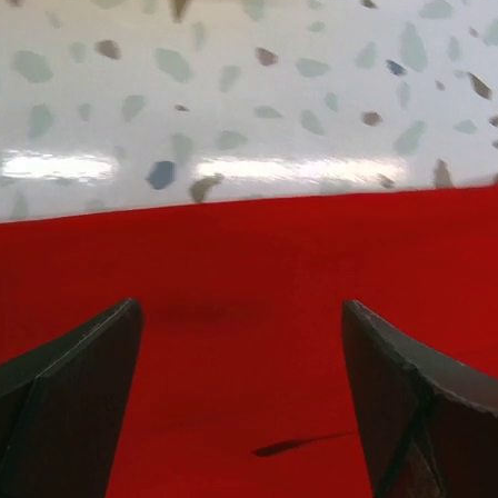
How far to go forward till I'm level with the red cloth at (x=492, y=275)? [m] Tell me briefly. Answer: Around 0.068 m forward.
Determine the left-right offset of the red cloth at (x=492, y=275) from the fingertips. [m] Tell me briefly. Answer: Roughly 0.141 m to the right for the red cloth at (x=492, y=275).
